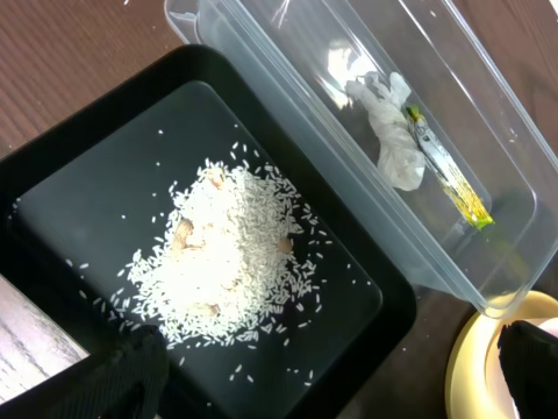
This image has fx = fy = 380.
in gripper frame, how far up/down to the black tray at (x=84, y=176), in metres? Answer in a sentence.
The up/down offset of the black tray at (x=84, y=176) from the tool axis, in the end effector's frame, is 0.021 m down.

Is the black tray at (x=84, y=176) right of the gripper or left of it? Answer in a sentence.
With the gripper as reference, the black tray at (x=84, y=176) sits to the left.

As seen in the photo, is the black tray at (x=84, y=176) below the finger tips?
No.

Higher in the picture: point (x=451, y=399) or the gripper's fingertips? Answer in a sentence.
In the picture, the gripper's fingertips appear higher than point (x=451, y=399).

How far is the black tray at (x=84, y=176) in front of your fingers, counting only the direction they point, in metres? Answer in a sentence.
Counting only the direction the gripper points, the black tray at (x=84, y=176) is ahead of the jaw tips by 0.172 m.

